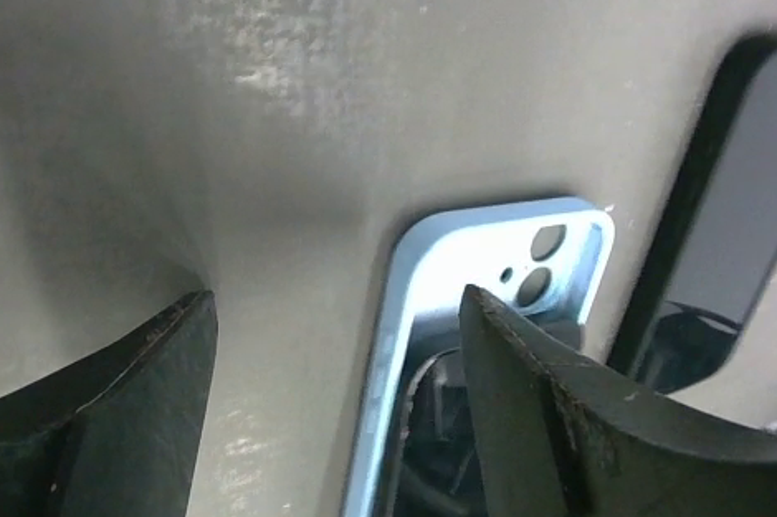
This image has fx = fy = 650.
| L/R of the case located at (x=495, y=263) w.r.t. gripper | Right. |
| fingers to the case located at (x=495, y=263) forward along the gripper's pointing direction | 32 mm. |
